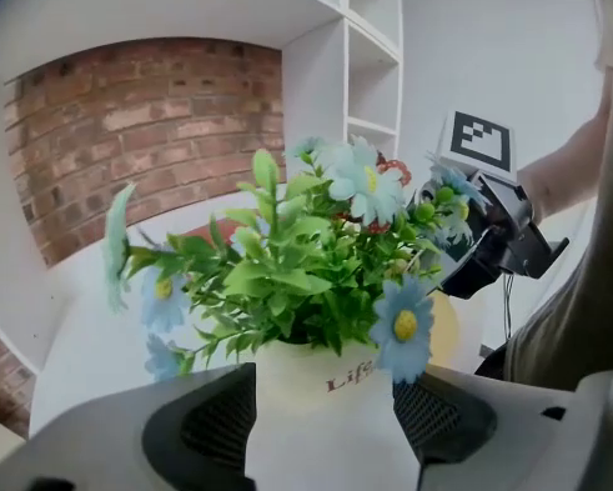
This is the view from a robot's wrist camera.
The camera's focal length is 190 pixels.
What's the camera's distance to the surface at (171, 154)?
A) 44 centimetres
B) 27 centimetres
A
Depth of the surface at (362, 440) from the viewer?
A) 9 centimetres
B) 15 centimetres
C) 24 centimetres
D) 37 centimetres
A
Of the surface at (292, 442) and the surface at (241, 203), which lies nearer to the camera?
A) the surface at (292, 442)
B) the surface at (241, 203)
A
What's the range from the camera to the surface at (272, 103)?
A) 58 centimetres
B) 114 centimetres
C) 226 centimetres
A
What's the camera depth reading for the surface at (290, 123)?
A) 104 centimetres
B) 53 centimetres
B
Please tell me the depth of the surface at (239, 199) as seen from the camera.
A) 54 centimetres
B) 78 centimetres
A
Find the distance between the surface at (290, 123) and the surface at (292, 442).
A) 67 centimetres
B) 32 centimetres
A
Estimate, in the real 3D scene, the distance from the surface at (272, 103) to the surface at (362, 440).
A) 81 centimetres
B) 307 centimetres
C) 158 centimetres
A
